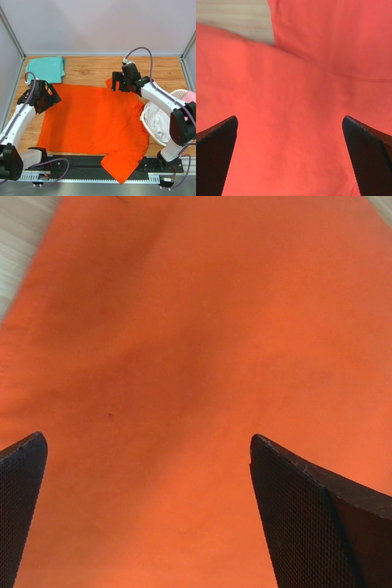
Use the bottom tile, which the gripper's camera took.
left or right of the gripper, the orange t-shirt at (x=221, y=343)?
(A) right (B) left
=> (A)
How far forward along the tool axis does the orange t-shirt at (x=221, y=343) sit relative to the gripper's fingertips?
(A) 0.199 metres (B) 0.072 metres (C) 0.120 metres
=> (C)
